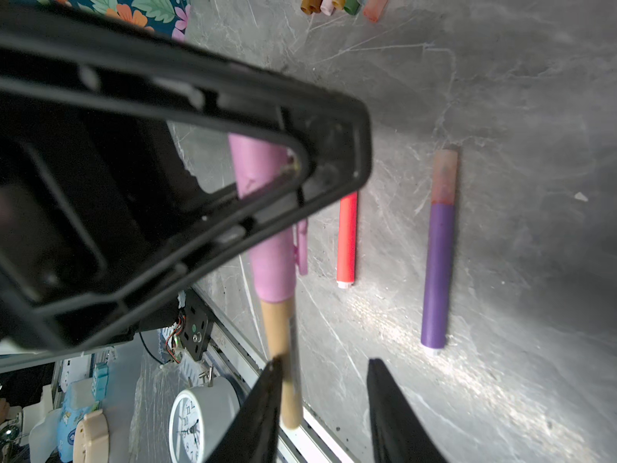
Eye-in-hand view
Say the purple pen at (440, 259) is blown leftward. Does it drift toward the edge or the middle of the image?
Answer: the middle
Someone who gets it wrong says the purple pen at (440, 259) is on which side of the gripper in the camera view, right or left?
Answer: left
